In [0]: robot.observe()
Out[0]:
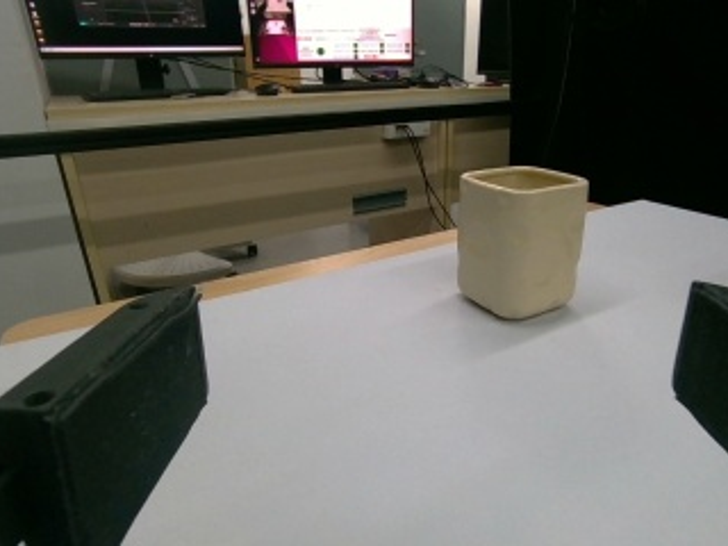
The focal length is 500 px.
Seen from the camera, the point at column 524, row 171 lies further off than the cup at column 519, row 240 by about 6.5 cm.
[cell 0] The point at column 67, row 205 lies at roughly 126.5 cm from the camera.
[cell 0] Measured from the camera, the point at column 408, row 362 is 34.5 cm away.
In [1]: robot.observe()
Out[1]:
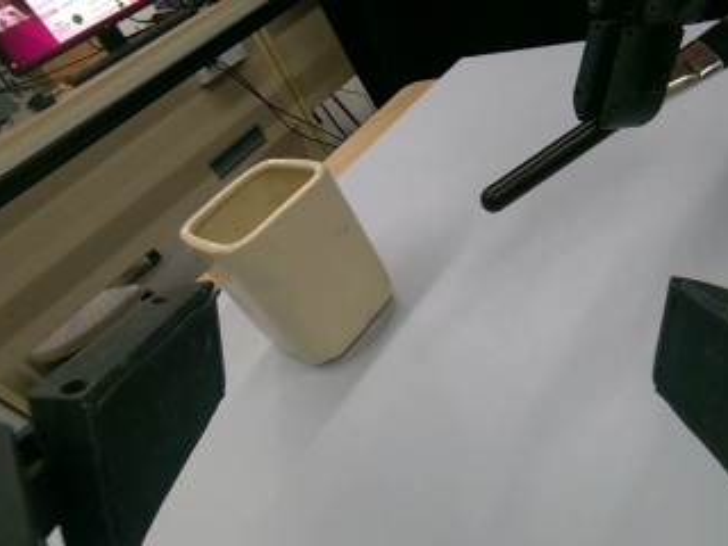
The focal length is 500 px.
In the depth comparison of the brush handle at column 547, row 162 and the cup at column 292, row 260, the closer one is the brush handle.
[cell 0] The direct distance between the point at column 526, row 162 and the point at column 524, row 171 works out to 118.4 cm.
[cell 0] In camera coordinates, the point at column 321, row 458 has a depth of 26.3 cm.
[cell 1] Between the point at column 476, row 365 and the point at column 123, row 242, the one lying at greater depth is the point at column 123, row 242.
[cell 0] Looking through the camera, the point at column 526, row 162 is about 152.0 cm away.
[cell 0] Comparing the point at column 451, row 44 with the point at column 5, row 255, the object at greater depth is the point at column 451, row 44.
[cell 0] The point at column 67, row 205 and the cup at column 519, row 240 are 125.5 cm apart.
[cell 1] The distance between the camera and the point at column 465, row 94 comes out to 54.0 cm.
